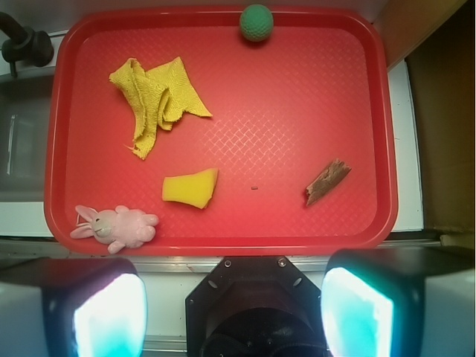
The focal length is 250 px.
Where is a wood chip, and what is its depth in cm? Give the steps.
Position in the image: (327, 181)
Endpoints: (306, 201), (344, 163)
Size in the image = √((344 - 306)² + (201 - 163)²) = 54 px
Real size ≈ 6.1 cm
Distance = focal length · real size / size in the image = 250 · 6.1 / 54 = 28.2 cm
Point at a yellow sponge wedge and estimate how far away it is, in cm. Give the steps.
Position in the image: (191, 188)
Endpoints: (162, 188), (214, 188)
Size in the image = 214 - 162 = 52 px
Real size ≈ 5.9 cm
Distance = focal length · real size / size in the image = 250 · 5.9 / 52 = 28.4 cm
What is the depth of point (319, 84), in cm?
29.2
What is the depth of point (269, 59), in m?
0.295
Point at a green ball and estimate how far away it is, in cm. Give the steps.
Position in the image: (256, 21)
Endpoints: (239, 23), (273, 23)
Size in the image = 273 - 239 = 34 px
Real size ≈ 3.9 cm
Distance = focal length · real size / size in the image = 250 · 3.9 / 34 = 28.7 cm
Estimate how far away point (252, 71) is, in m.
0.294
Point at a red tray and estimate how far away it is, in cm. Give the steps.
Position in the image: (297, 89)
Endpoints: (49, 131), (392, 131)
Size in the image = 392 - 49 = 343 px
Real size ≈ 40.0 cm
Distance = focal length · real size / size in the image = 250 · 40.0 / 343 = 29.2 cm
